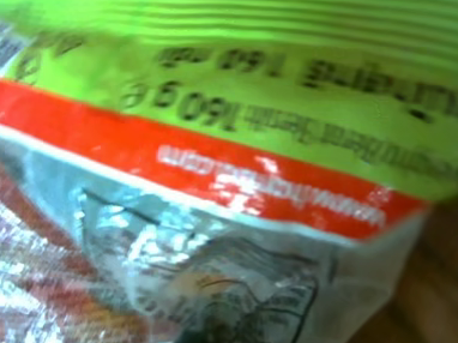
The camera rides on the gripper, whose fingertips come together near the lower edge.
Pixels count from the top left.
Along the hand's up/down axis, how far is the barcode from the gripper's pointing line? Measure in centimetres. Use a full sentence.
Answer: In the wrist view, the vertical jog that puts the tool tip in line with the barcode is 6.2 centimetres up.
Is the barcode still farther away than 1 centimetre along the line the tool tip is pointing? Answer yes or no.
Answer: yes
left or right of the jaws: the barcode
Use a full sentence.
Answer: The lateral correction needed for the barcode is to the left.
